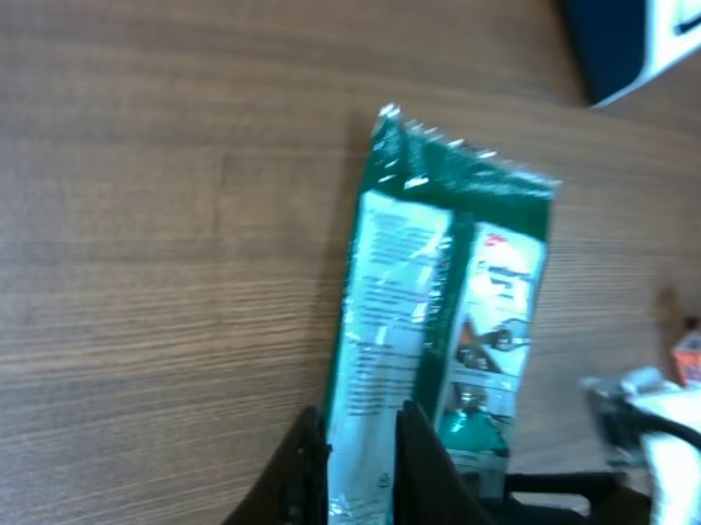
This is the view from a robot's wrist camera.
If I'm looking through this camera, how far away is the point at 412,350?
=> Close to 25.8cm.
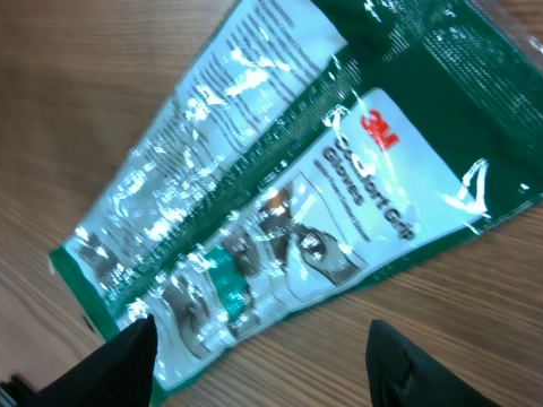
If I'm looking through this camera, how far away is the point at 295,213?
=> Close to 16.9cm.
